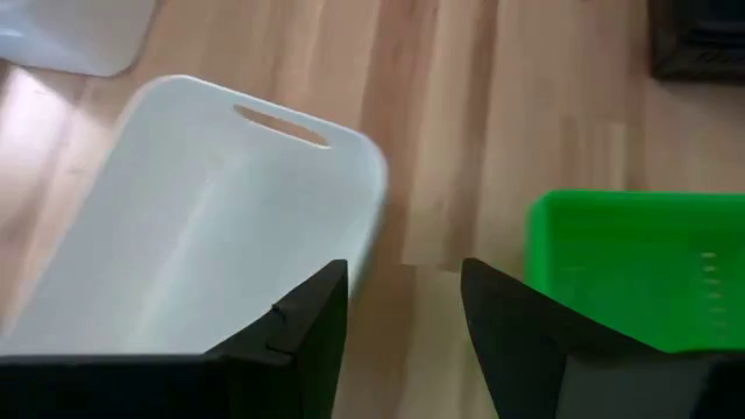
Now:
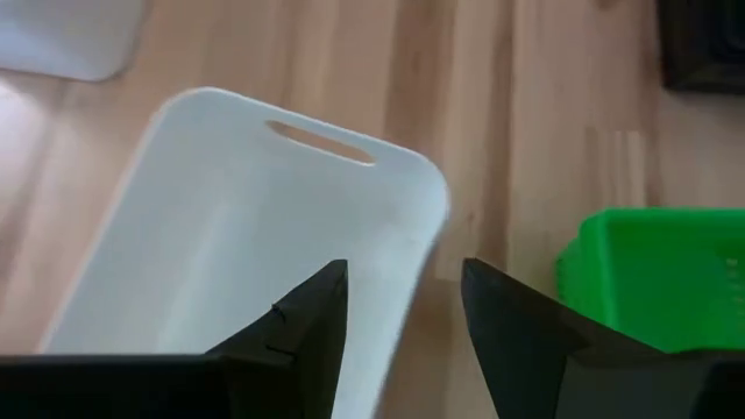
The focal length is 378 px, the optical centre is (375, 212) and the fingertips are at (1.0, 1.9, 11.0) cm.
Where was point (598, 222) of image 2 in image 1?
[540, 203]
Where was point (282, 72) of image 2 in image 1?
[271, 66]
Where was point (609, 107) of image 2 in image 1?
[591, 98]
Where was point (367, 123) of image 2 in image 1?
[343, 115]
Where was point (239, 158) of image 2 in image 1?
[220, 145]
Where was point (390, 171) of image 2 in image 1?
[341, 153]
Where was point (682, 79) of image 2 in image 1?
[662, 68]
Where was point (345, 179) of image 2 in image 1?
[307, 164]
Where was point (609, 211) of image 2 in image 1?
[552, 192]
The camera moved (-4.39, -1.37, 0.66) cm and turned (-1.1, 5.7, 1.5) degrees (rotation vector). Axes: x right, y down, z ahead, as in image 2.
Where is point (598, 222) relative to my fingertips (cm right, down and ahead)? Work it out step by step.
In image 1: (540, 203)
Lens distortion: small
With the camera's turn undone = (540, 203) rotated by (1.1, -5.7, -1.5) degrees = (497, 193)
Shift in x = 497 - 598 = -101 px
Pixels from centre = 497 - 375 = 122 px
Depth = (focal length * move right - pixels from centre * move ahead) / shift = (378 * (-4.39) - 122 * 0.66) / (-101) = (-1659.42 - 80.52) / (-101) = -1739.94 / (-101) = 17.2 cm
Right of the camera ≈ 10.3 cm
Down from the camera ≈ 0.5 cm
From the fingertips = (right, down, depth) - fingertips = (10.3, 0.5, 17.2) - (1.0, 1.9, 11.0) = (9.3, -1.4, 6.2) cm
Between the fingers? no
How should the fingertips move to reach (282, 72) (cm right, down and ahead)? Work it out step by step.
In image 1: (271, 66)
Lens distortion: small
With the camera's turn undone = (271, 66) rotated by (1.1, -5.7, -1.5) degrees = (224, 56)
Shift in x = 224 - 282 = -58 px
Pixels from centre = 224 - 375 = -151 px
Depth = (focal length * move right - pixels from centre * move ahead) / shift = (378 * (-4.39) - (-151) * 0.66) / (-58) = (-1659.42 - (-99.66)) / (-58) = -1559.76 / (-58) = 26.9 cm
Right of the camera = (x - centre x) * depth / focal length = (282 - 375) * 26.9 / 378 = -6.6 cm
Down from the camera = (y - centre y) * depth / focal length = (72 - 212) * 26.9 / 378 = -10.0 cm
From the fingertips = (right, down, depth) - fingertips = (-6.6, -10.0, 26.9) - (1.0, 1.9, 11.0) = (-7.6, -11.9, 15.9) cm
Between the fingers? no
